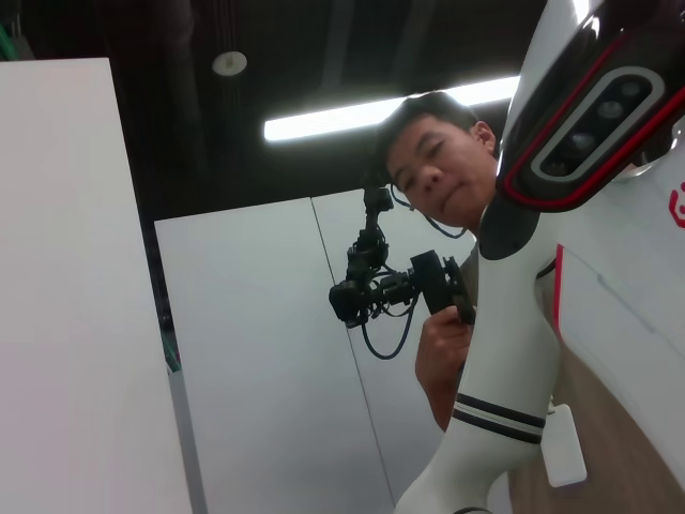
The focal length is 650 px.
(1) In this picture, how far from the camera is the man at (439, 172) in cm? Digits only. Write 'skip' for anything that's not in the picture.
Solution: 95
